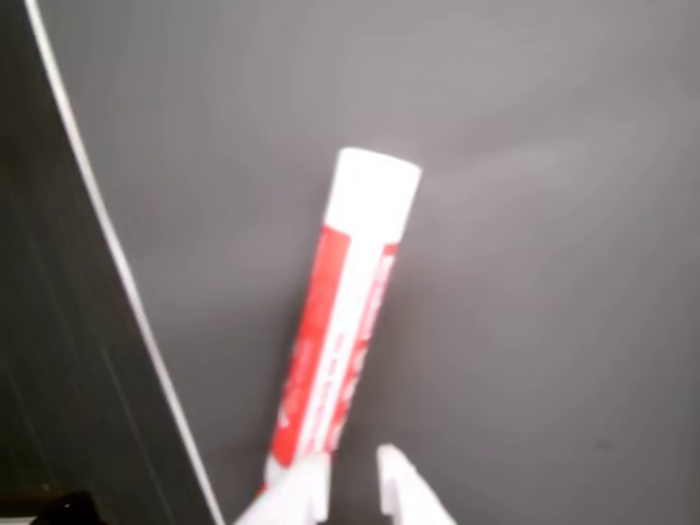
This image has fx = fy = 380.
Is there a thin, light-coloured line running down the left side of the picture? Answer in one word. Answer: Yes
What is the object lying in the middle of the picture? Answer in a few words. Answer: A red and white marker
How far off is the marker at <338, 340> from whoever took this picture? Use a full sentence. Answer: The camera's distance to the marker at <338, 340> comes out to 0.092 m.
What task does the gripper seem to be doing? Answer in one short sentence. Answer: It seems to be reaching to pick up the marker from the dark surface.
